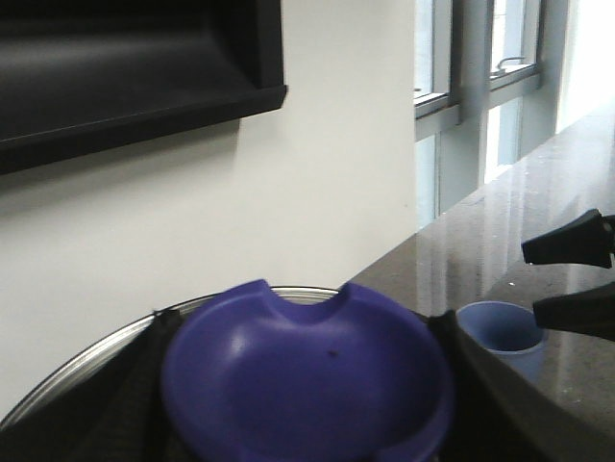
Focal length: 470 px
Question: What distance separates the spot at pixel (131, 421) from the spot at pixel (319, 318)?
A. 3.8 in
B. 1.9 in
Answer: B.

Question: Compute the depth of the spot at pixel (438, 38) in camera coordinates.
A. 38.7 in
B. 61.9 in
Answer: B.

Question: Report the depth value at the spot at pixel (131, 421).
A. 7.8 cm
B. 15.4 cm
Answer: A.

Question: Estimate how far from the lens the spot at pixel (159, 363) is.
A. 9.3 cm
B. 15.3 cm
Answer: A.

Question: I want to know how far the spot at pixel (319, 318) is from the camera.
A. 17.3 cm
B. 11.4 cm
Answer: B.

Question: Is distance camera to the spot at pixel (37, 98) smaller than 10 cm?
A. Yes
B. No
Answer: B.

